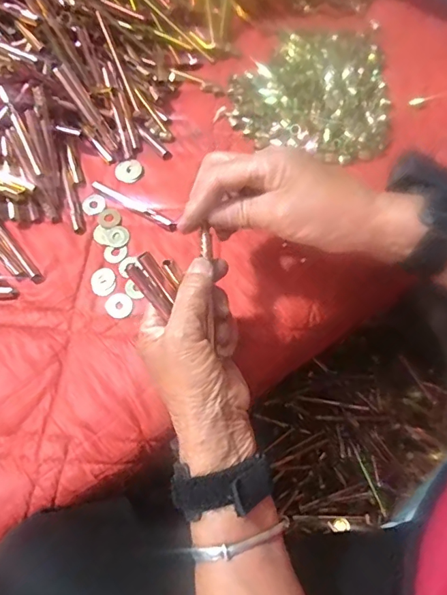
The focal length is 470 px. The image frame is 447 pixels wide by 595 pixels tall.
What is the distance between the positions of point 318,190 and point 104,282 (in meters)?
0.214

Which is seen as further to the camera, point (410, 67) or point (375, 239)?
point (410, 67)

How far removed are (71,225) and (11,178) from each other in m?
0.069

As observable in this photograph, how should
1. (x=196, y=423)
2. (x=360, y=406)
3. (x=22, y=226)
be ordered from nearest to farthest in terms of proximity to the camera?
(x=196, y=423) → (x=22, y=226) → (x=360, y=406)

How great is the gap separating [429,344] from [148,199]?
546 millimetres

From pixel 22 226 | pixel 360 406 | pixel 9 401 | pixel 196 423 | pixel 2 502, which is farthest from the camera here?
pixel 360 406

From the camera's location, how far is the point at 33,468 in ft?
1.192

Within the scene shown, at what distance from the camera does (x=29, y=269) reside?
0.420 m

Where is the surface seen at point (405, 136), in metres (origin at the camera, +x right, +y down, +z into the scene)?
(0.179, -0.159, 0.461)

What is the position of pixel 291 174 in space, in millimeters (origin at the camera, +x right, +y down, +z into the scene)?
(44, -80, 304)

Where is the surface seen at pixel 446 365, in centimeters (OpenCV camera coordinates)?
(36.2, 11.0, 75.7)

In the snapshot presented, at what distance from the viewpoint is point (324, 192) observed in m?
0.301

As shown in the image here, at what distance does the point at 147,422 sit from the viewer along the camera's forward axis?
37.6cm

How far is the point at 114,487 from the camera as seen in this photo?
1.225ft

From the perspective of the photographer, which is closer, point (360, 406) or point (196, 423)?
point (196, 423)

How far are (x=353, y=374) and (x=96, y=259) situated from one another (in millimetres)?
450

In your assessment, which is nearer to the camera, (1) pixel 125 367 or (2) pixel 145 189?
(1) pixel 125 367

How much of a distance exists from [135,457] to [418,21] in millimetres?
529

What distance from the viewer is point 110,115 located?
46.3cm

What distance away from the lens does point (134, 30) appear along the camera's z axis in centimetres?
50.1

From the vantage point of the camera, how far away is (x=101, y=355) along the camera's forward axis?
39.5 cm

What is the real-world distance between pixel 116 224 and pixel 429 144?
0.314m

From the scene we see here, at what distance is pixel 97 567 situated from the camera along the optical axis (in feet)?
1.062
